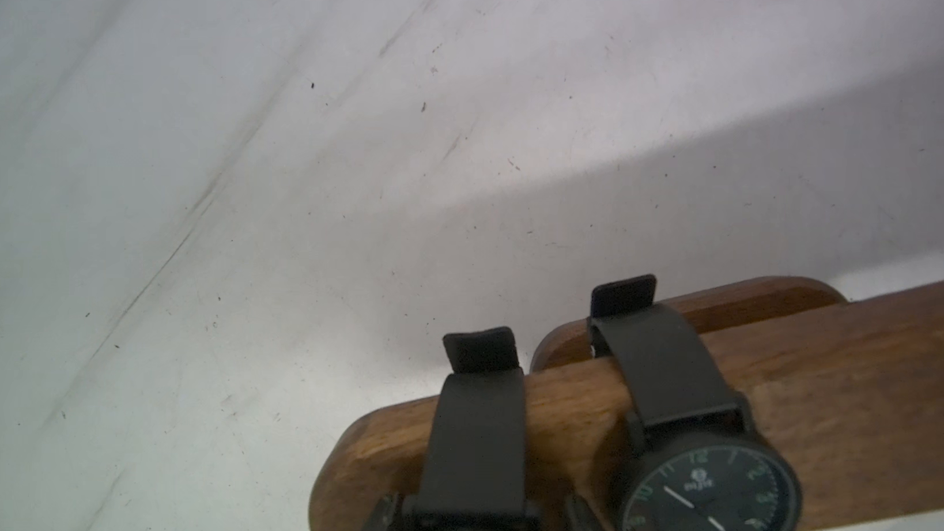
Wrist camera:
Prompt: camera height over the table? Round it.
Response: ~17 centimetres

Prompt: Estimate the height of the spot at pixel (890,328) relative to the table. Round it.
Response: ~8 centimetres

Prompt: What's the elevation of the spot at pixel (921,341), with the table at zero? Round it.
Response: ~8 centimetres

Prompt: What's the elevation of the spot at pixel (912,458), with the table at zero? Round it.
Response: ~8 centimetres

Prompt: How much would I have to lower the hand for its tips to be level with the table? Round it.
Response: ~8 centimetres

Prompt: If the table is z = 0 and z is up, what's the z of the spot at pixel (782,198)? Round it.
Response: ~0 centimetres

